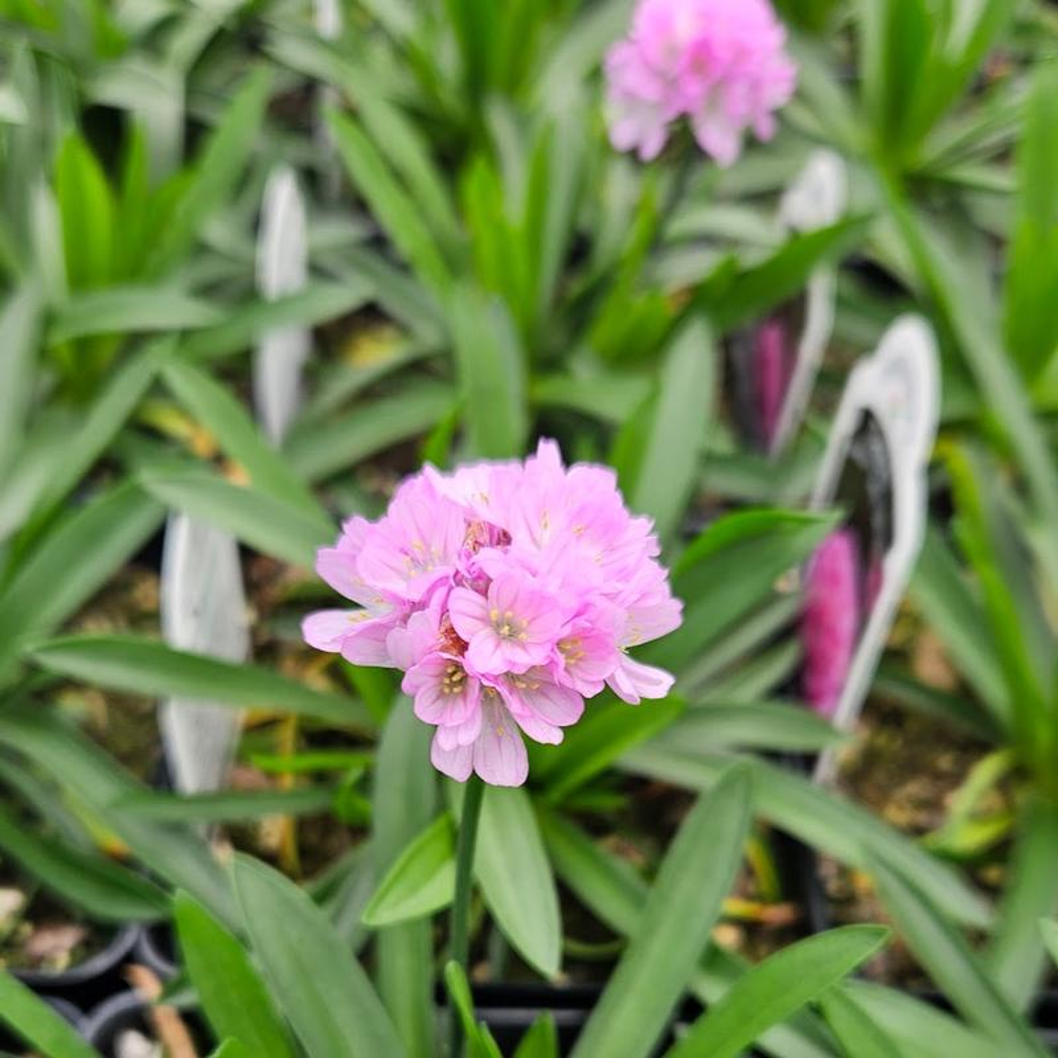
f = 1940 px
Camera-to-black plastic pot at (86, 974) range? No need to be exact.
~13 inches
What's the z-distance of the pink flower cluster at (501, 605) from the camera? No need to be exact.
~9 inches
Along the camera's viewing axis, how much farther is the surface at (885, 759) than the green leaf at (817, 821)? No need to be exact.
~2 inches
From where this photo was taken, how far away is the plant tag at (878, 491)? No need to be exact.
~13 inches
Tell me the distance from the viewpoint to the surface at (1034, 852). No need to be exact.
~14 inches
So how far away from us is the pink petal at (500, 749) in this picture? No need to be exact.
~10 inches
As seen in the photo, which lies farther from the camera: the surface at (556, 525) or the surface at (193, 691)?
the surface at (193, 691)
